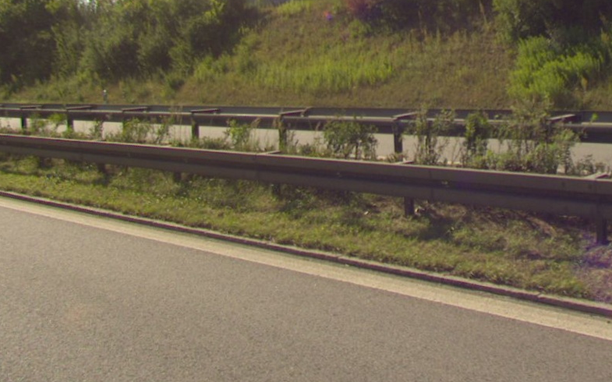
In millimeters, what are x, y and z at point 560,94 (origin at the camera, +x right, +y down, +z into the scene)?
(8156, -2934, 24049)

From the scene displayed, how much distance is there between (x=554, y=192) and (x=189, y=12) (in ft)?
140

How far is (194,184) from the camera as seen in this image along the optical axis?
33.8ft

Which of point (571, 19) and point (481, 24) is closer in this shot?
point (571, 19)

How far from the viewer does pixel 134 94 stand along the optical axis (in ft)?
148

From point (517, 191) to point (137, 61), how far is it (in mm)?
43178

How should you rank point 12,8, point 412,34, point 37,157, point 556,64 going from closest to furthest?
point 37,157 < point 556,64 < point 412,34 < point 12,8

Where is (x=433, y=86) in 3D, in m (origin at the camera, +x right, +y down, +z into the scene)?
(4.82, -3.79, 28.75)

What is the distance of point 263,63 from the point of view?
38528 millimetres

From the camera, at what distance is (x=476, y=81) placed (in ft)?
90.4

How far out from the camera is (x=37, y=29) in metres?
59.4

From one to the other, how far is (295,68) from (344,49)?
2539mm

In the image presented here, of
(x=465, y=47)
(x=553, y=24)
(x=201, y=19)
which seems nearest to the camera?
(x=553, y=24)

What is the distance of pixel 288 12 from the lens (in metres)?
42.7

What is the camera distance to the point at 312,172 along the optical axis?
26.1 feet

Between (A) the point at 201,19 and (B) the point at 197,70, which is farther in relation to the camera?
(A) the point at 201,19

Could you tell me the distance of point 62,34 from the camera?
190ft

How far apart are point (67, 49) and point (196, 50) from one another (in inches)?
573

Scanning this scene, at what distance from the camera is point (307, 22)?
40546mm

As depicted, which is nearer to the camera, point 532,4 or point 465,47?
point 532,4

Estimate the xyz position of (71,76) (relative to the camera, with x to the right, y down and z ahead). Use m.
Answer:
(-15.74, -7.62, 53.86)

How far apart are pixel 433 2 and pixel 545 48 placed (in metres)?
8.85

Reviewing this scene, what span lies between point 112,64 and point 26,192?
126ft
